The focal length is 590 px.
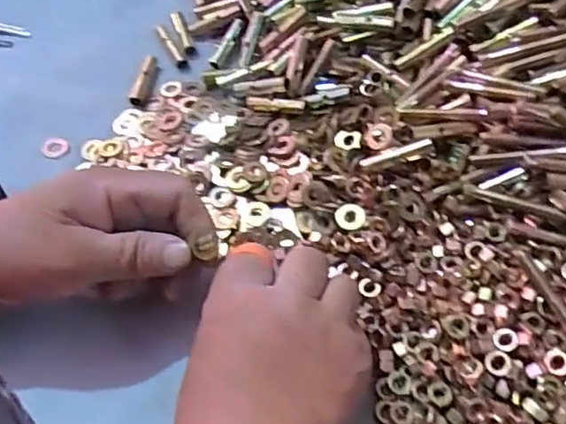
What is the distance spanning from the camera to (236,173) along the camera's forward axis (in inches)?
15.11

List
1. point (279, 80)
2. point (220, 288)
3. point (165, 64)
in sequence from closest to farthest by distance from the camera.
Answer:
point (220, 288) < point (279, 80) < point (165, 64)

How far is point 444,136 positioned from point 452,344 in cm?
12.5

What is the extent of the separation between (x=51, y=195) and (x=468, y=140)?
23.0 centimetres

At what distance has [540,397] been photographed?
274 mm

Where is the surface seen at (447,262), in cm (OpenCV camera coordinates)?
(9.4, 2.9, 32.8)

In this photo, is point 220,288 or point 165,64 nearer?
point 220,288

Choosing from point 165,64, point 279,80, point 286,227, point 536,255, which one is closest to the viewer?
point 536,255

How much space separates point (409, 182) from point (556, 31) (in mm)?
130

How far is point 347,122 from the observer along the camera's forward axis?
1.245 ft

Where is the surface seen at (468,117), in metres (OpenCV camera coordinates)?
(0.113, -0.058, 0.349)

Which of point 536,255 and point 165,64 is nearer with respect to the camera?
point 536,255

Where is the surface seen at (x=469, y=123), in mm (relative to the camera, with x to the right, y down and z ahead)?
(113, -54, 348)

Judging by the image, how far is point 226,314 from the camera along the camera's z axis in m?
0.27

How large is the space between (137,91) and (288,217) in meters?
0.15

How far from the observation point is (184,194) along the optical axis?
31.6cm

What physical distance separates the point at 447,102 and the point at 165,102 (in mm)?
198

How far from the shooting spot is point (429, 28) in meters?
0.39

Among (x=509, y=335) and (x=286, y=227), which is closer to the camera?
(x=509, y=335)

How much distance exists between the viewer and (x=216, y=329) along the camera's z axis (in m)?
0.26

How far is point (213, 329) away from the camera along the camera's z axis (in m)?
0.26

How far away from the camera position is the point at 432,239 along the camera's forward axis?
13.43 inches

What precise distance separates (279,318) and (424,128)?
0.15m
